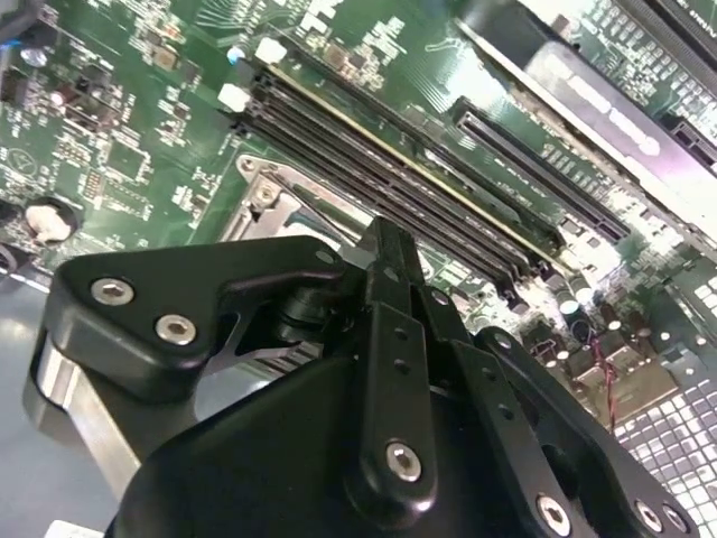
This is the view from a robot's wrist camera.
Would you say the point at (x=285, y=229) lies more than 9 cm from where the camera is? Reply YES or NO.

YES

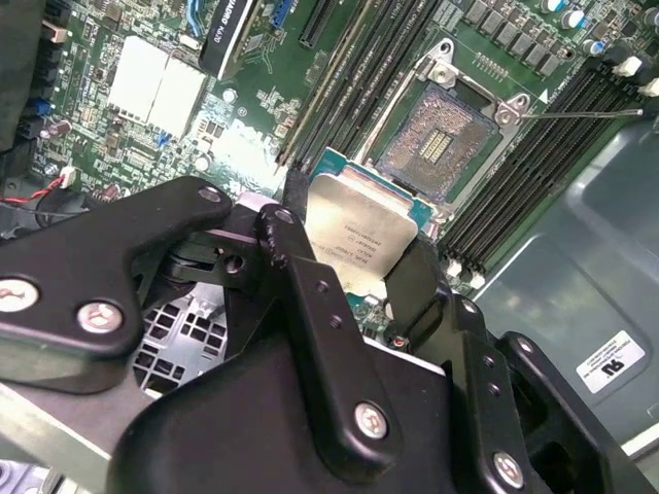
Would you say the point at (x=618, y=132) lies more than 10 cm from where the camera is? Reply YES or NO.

YES

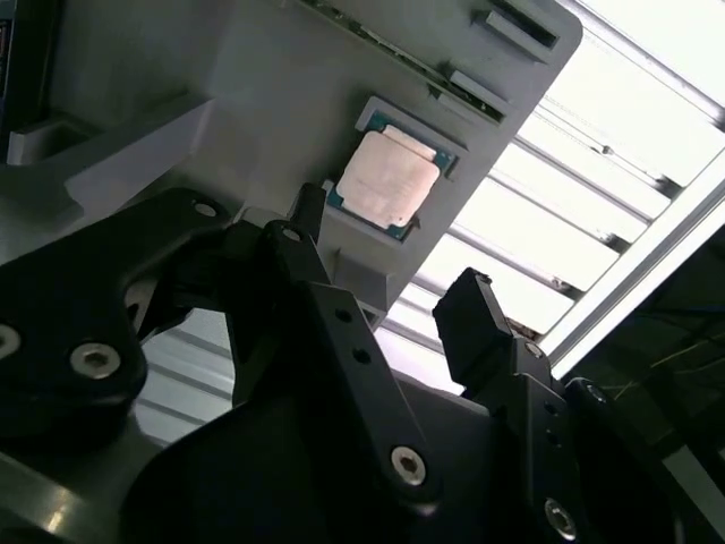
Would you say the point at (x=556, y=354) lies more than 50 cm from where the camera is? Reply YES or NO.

NO

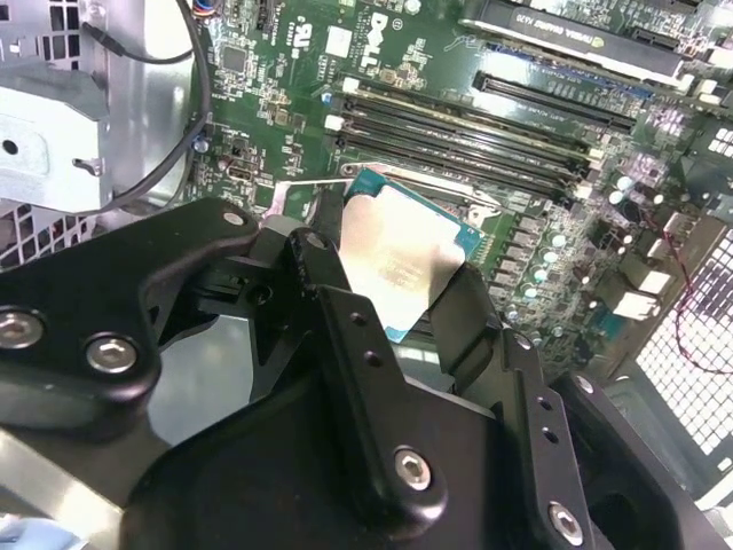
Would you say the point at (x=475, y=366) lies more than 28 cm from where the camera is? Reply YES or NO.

NO

